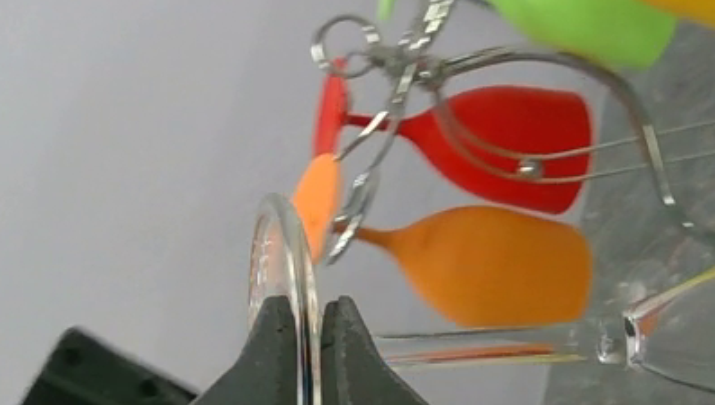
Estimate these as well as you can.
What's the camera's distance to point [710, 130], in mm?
695 millimeters
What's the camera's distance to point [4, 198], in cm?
79.2 centimeters
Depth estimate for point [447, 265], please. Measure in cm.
44.8 centimeters
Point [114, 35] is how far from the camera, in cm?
84.9 centimeters
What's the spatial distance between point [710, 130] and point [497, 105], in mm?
290 millimeters
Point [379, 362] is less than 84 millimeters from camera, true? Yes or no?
no
